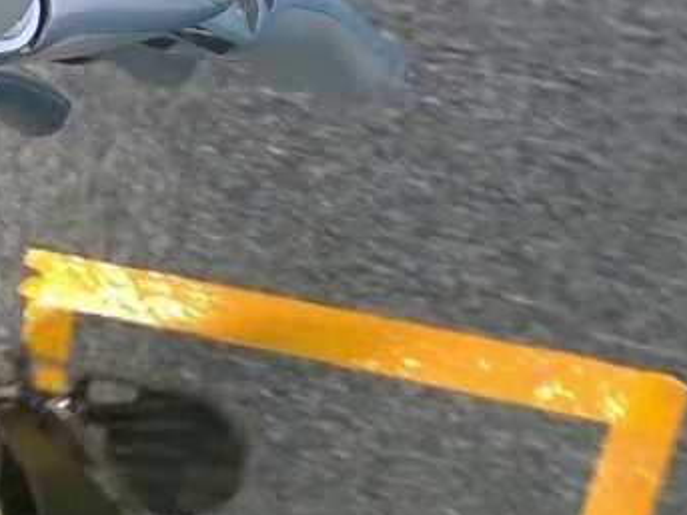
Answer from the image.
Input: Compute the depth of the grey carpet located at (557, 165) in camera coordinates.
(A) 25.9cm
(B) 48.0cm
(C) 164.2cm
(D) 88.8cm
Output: (B) 48.0cm
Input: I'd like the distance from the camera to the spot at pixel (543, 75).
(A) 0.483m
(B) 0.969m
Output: (A) 0.483m
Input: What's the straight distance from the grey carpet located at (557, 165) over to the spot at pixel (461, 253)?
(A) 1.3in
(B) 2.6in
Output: (B) 2.6in
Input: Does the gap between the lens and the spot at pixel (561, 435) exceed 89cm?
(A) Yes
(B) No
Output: (B) No
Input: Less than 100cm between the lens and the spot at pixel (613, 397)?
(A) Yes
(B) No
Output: (A) Yes
